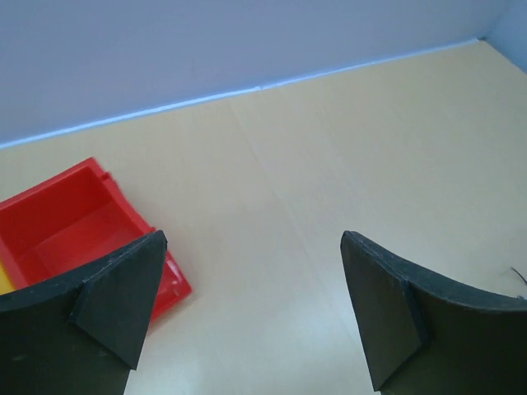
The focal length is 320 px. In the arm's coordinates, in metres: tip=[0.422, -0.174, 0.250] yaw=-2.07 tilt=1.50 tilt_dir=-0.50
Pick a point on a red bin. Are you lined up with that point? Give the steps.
Red bin: at (67, 223)
Where the gripper would land if lowered straight down: (247, 343)
Offset right in the image ≈ -0.219 m
Offset up in the image ≈ 0.126 m
Image right, in the arm's axes = (cos(yaw), sin(yaw)) = (cos(-2.07), sin(-2.07)) = (-0.479, -0.878)
Image up, in the arm's axes = (-sin(yaw), cos(yaw)) = (0.878, -0.479)
Move = offset right × image right + offset up × image up = -0.219 × (-0.479, -0.878) + 0.126 × (0.878, -0.479) = (0.216, 0.132) m
New position = tip + move = (0.422, -0.174) + (0.216, 0.132) = (0.638, -0.042) m
Distance to move = √(0.216² + 0.132²) = 0.253 m
Lined up (within 0.02 m)? 0.253 ≥ 0.02, so no
